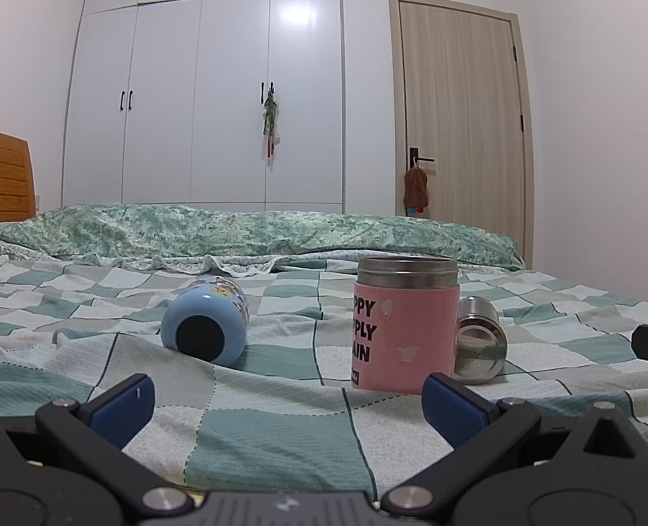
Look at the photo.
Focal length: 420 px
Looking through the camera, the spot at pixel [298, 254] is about one hundred fourteen centimetres away.
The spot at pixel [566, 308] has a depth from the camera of sixty-two centimetres.
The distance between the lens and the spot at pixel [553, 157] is two hundred twenty-one centimetres.
